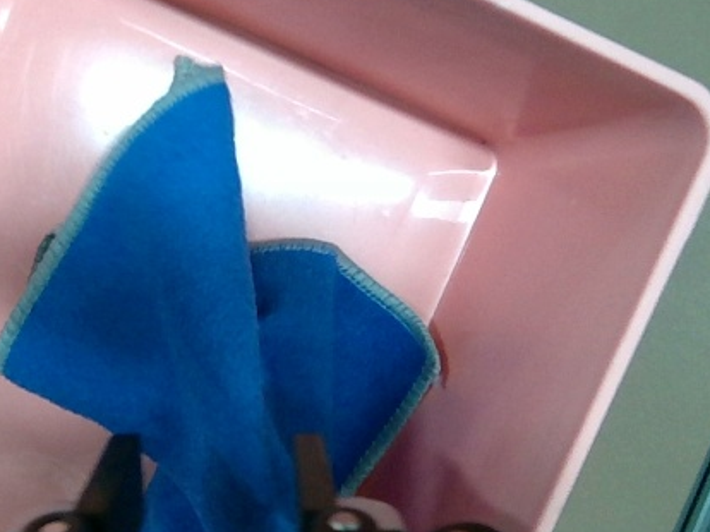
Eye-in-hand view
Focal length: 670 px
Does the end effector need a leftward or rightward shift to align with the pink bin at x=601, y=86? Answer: Right for the pink bin at x=601, y=86.
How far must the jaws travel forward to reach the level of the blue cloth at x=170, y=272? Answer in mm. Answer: 32 mm ahead.
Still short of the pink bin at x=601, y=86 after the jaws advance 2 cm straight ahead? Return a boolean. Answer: false
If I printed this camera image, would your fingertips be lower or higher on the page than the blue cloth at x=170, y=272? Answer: In the camera image, the fingertips appear lower than the blue cloth at x=170, y=272.
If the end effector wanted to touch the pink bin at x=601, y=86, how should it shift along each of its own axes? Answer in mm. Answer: Move 95 mm to the right, 93 mm up and 9 mm forward.
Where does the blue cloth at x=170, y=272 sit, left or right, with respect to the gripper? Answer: Pretty sure it's left.
